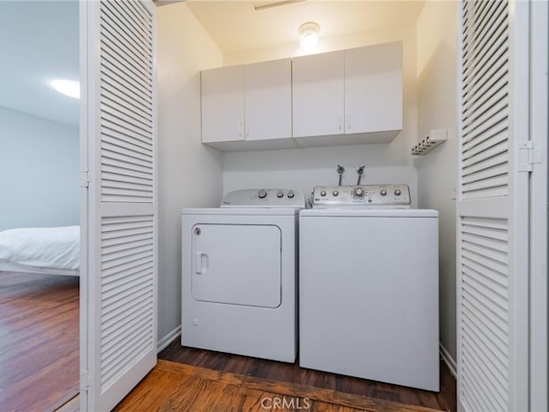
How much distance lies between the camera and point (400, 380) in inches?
52.8

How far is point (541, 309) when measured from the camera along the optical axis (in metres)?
0.69

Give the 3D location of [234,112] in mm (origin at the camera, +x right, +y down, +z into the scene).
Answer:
(-331, -775, 2114)

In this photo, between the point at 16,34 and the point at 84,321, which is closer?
the point at 84,321

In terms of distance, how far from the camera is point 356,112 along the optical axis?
6.08ft

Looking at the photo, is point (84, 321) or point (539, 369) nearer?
point (539, 369)

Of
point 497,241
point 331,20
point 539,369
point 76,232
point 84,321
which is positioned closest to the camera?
point 539,369

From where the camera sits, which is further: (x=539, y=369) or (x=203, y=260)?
(x=203, y=260)

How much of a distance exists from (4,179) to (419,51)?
5790 mm

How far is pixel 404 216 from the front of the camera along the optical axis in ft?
4.41

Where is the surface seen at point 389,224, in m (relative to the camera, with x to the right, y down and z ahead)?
(0.62, 0.10, 1.36)

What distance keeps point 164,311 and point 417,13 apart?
294cm

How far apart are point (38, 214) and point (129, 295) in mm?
4611

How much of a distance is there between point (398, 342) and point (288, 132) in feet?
5.11

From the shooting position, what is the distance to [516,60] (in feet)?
2.34

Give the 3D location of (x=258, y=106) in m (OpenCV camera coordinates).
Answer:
(-0.13, -0.80, 2.05)

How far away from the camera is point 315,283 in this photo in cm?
148

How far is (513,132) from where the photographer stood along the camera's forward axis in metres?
0.72

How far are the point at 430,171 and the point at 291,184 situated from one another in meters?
1.12

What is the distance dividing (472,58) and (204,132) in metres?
1.81

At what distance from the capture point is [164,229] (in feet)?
5.73

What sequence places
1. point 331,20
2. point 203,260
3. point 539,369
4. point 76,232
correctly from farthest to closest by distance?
point 76,232 > point 331,20 > point 203,260 > point 539,369

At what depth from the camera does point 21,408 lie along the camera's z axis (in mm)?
1230
